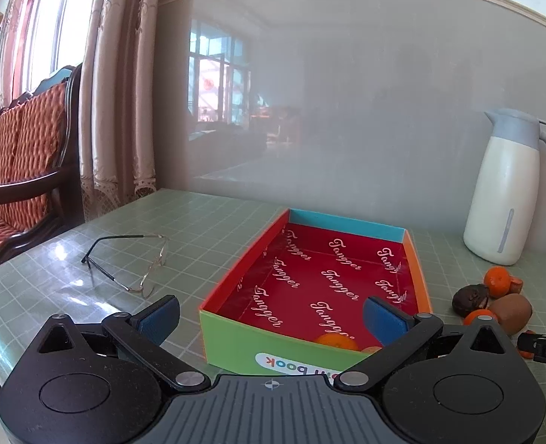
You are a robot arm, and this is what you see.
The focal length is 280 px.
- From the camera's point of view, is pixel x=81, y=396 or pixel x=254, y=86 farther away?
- Pixel x=254, y=86.
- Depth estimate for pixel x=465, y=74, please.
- 38.5 cm.
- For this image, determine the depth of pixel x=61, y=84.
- 58.8 cm.
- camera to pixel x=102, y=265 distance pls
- 30.5 cm.
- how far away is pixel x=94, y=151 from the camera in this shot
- 54.8 cm.
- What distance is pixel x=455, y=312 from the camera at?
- 25.5 cm.
